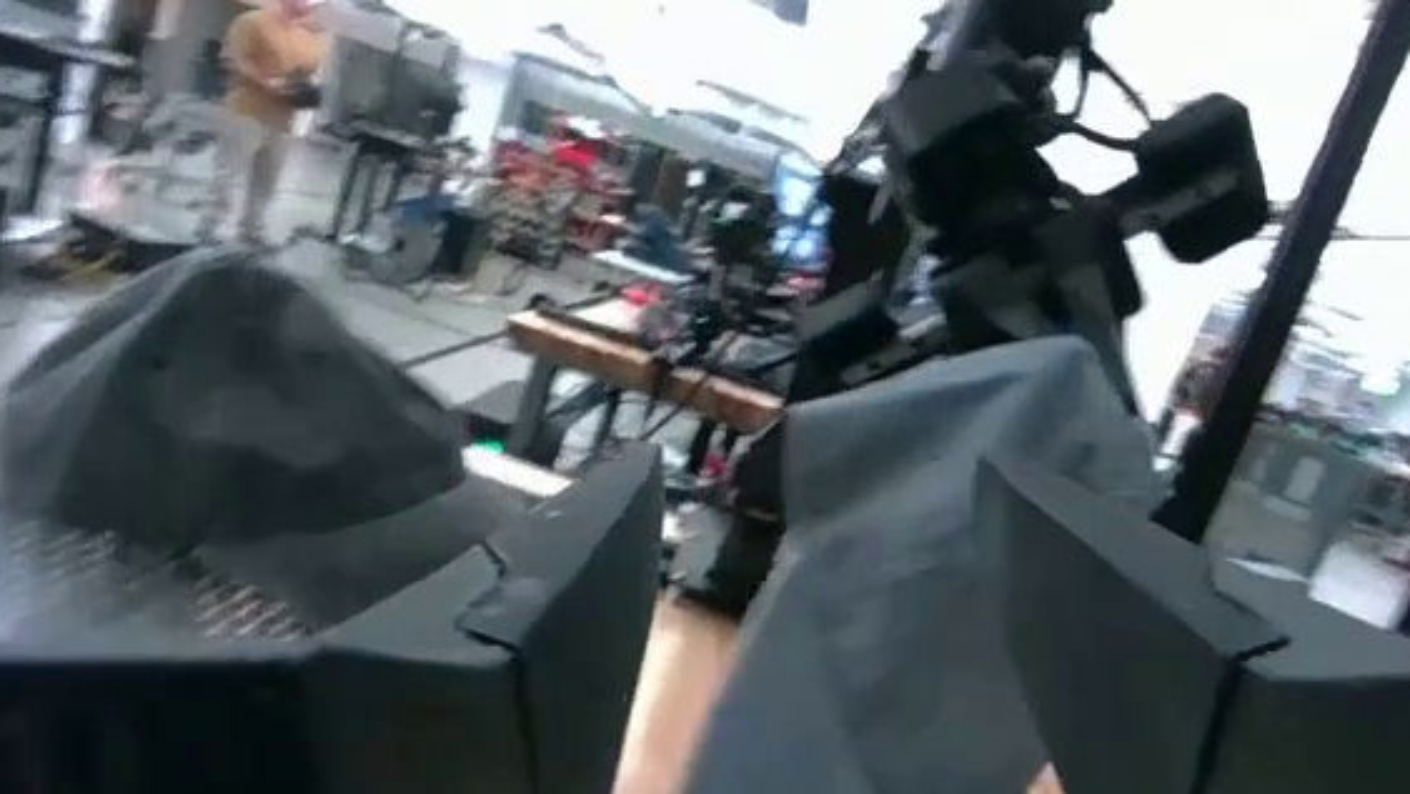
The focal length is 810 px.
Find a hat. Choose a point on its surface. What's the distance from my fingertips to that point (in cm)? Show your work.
Where the fingertips would meet: pixel (826, 498), depth: about 11.0 cm
Hat: pixel (214, 429), depth: about 34.3 cm
Forward = object depth - fingertip depth = 34.3 - 11.0 = 23.3 cm
Right of the fingertips: about -23.9 cm
Down from the fingertips: about 1.2 cm
Distance = sqrt(forward^2 + right^2 + down^2) = sqrt(23.3^2 + (-23.9)^2 + 1.2^2) = 33.4 cm
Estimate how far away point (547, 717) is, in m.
0.06
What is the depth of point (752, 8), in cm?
483.2
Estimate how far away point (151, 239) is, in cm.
382.0
